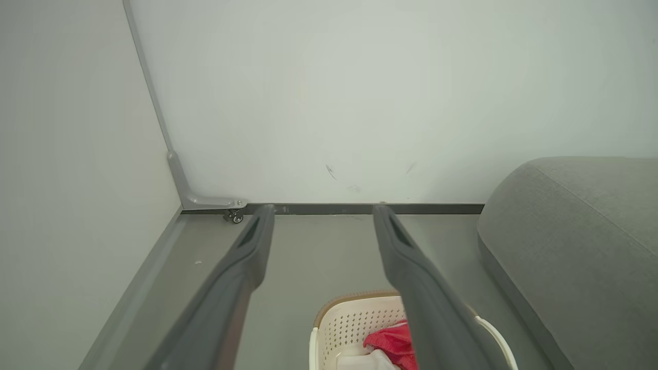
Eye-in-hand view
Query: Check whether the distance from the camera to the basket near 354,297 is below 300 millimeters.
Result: No
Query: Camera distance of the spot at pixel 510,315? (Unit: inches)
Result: 24.6
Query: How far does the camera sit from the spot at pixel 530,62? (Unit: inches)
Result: 26.4
